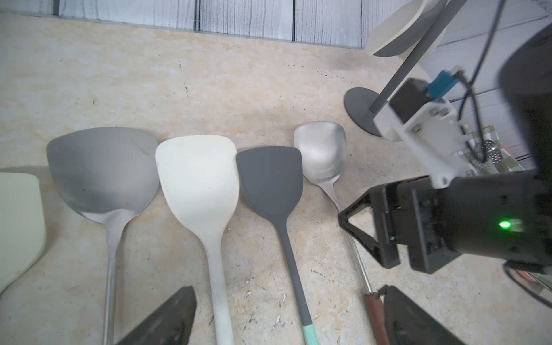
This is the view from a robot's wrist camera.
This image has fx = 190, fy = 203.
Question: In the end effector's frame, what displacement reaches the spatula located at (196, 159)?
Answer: Left 10.1cm, up 0.8cm and forward 15.0cm.

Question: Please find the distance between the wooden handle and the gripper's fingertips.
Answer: 20.4cm.

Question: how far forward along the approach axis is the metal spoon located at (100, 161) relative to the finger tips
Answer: 13.3cm.

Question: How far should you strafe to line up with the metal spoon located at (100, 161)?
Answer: Left 19.6cm.

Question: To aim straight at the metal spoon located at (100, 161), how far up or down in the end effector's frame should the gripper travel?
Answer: Up 1.4cm.

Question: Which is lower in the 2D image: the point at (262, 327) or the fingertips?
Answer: The point at (262, 327).

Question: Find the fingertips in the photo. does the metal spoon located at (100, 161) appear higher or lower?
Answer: Higher.

